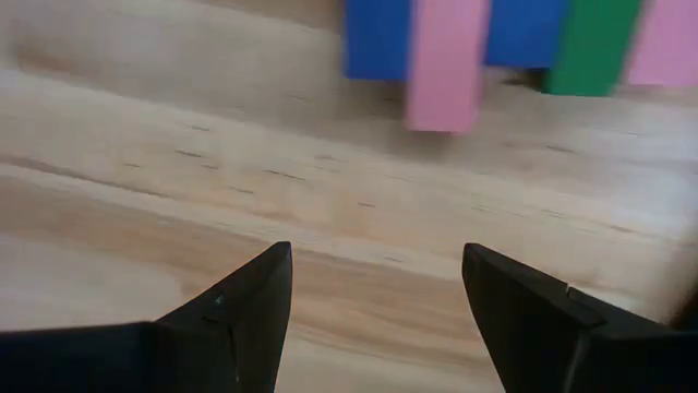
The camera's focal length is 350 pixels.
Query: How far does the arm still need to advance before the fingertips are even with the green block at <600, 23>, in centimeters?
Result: 3.9 cm
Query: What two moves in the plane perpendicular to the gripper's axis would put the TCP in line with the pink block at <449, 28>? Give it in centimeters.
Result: Right 2.3 cm, up 6.7 cm
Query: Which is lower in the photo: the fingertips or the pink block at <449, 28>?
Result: The fingertips
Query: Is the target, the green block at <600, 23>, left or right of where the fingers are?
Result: Right
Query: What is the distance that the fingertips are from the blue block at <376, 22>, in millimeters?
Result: 82 mm
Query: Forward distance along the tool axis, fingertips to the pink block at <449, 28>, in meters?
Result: 0.044 m
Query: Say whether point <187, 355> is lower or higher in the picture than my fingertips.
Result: Lower
